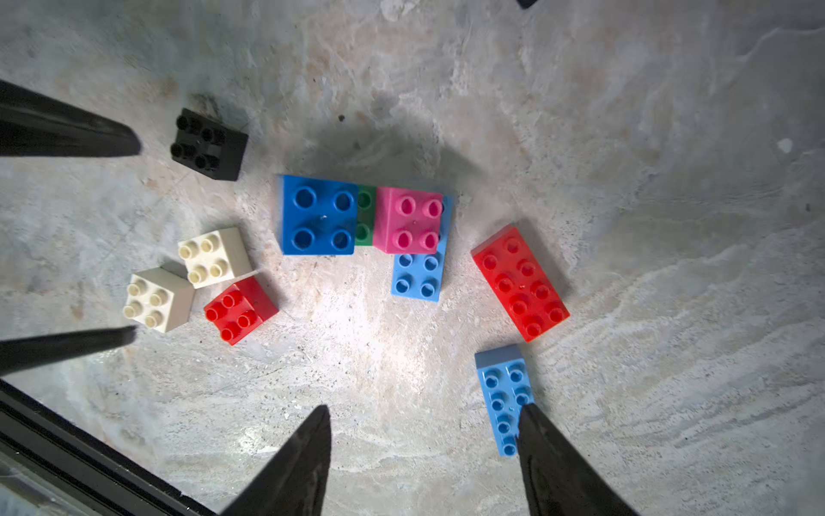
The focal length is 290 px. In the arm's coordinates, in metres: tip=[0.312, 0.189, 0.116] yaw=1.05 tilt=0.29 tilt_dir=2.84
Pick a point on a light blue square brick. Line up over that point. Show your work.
Light blue square brick: at (417, 277)
Going straight down, the gripper lands at: (432, 301)
Gap right in the picture ≈ -0.009 m
Gap up in the picture ≈ 0.020 m
Picture right, in the arm's axes = (cos(yaw), sin(yaw)) = (cos(1.05), sin(1.05)) = (0.498, 0.867)
Picture up, in the arm's axes = (-sin(yaw), cos(yaw)) = (-0.867, 0.498)
Move = gap right × picture right + gap up × picture up = -0.009 × (0.498, 0.867) + 0.020 × (-0.867, 0.498) = (-0.022, 0.002) m
Target = tip + move = (0.312, 0.189) + (-0.022, 0.002) = (0.290, 0.191) m
Distance to move = √((-0.022)² + 0.002²) = 0.022 m
Lined up to begin with (within 0.02 m)? 0.022 ≥ 0.02, so no
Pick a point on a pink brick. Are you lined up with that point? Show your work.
Pink brick: at (409, 219)
Going straight down, the gripper lands at: (432, 301)
Gap right in the picture ≈ -0.012 m
Gap up in the picture ≈ 0.055 m
Picture right, in the arm's axes = (cos(yaw), sin(yaw)) = (cos(1.05), sin(1.05)) = (0.498, 0.867)
Picture up, in the arm's axes = (-sin(yaw), cos(yaw)) = (-0.867, 0.498)
Move = gap right × picture right + gap up × picture up = -0.012 × (0.498, 0.867) + 0.055 × (-0.867, 0.498) = (-0.054, 0.017) m
Target = tip + move = (0.312, 0.189) + (-0.054, 0.017) = (0.258, 0.206) m
Distance to move = √((-0.054)² + 0.017²) = 0.057 m
Lined up (within 0.02 m)? 0.057 ≥ 0.02, so no
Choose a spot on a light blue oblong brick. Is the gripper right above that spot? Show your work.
Light blue oblong brick: at (502, 394)
Going straight down, the gripper lands at: (432, 301)
Gap right in the picture ≈ 0.047 m
Gap up in the picture ≈ -0.052 m
Picture right, in the arm's axes = (cos(yaw), sin(yaw)) = (cos(1.05), sin(1.05)) = (0.498, 0.867)
Picture up, in the arm's axes = (-sin(yaw), cos(yaw)) = (-0.867, 0.498)
Move = gap right × picture right + gap up × picture up = 0.047 × (0.498, 0.867) + (-0.052) × (-0.867, 0.498) = (0.068, 0.015) m
Target = tip + move = (0.312, 0.189) + (0.068, 0.015) = (0.380, 0.204) m
Distance to move = √(0.068² + 0.015²) = 0.070 m
Lined up (within 0.02 m)? 0.070 ≥ 0.02, so no
